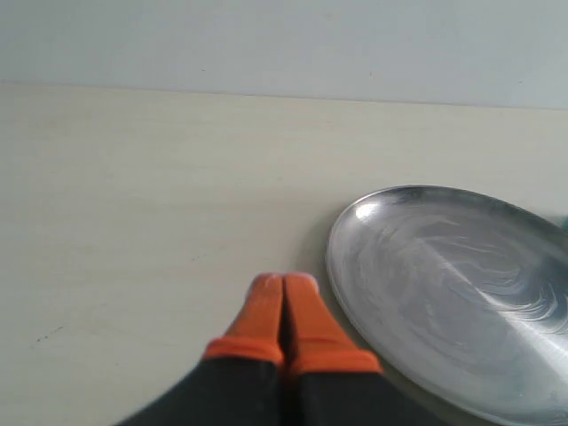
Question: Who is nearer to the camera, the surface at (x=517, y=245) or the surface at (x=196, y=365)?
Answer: surface at (x=196, y=365)

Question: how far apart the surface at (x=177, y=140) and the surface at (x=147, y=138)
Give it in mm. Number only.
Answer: 36

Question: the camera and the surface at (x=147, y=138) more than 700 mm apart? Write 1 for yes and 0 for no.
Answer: 0

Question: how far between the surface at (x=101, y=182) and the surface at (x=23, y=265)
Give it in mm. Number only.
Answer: 122

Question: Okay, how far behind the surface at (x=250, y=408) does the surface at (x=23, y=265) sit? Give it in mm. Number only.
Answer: 282

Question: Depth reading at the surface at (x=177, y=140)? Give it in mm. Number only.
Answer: 528

